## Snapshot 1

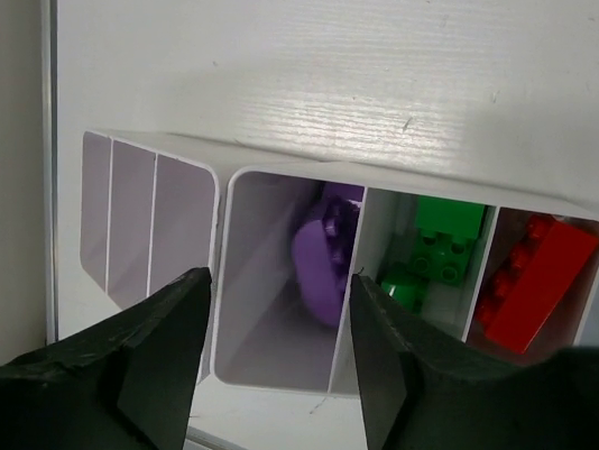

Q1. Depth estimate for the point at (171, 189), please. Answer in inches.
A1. about 8.2 inches

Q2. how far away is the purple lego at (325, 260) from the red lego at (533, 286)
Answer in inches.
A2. about 3.8 inches

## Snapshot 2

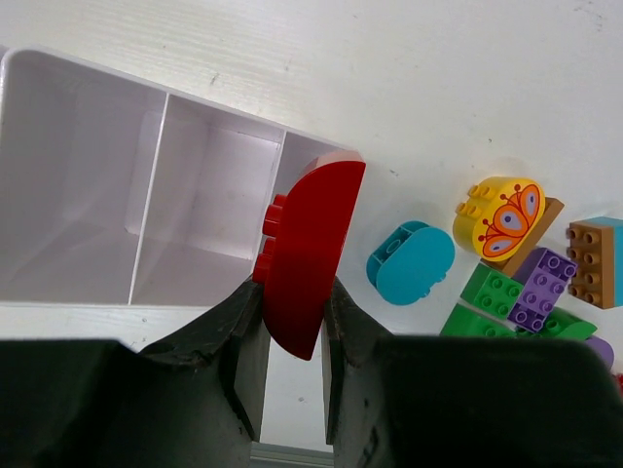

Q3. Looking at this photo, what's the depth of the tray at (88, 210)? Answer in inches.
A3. about 10.0 inches

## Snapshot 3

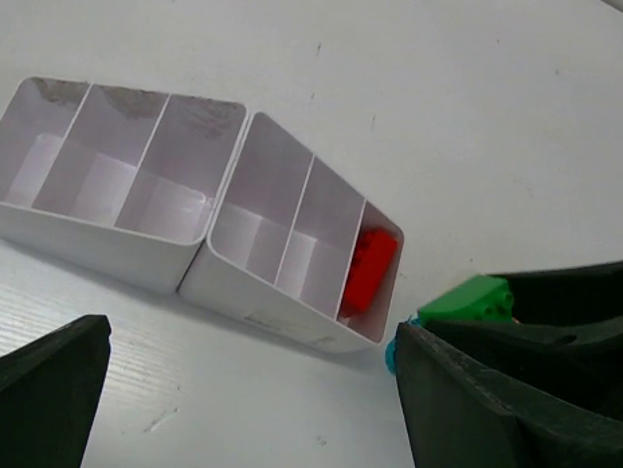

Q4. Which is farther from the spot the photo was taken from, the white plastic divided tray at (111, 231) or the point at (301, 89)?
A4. the point at (301, 89)

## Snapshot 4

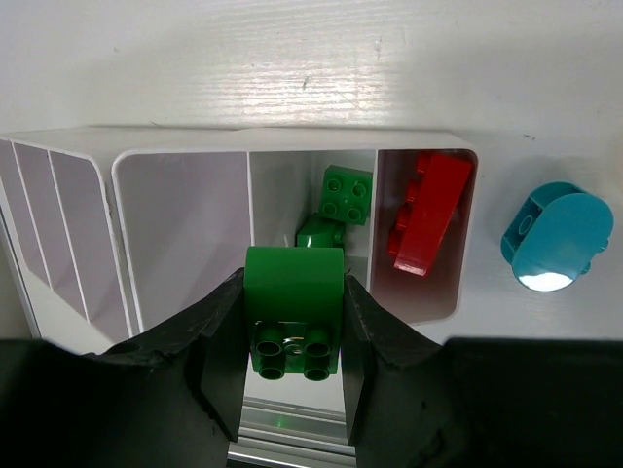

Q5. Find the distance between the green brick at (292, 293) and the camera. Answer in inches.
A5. about 4.8 inches

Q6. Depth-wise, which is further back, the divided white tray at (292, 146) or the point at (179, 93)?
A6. the point at (179, 93)

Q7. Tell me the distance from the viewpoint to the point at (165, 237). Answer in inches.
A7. about 7.1 inches

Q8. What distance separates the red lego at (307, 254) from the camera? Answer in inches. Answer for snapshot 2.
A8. about 4.4 inches

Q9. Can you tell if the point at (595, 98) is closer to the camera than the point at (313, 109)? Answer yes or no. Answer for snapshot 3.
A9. no

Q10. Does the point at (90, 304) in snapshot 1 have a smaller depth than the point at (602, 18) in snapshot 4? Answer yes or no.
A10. no

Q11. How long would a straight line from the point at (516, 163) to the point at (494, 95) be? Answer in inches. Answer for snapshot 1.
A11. about 1.6 inches

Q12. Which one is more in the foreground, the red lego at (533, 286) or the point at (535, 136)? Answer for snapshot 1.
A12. the red lego at (533, 286)

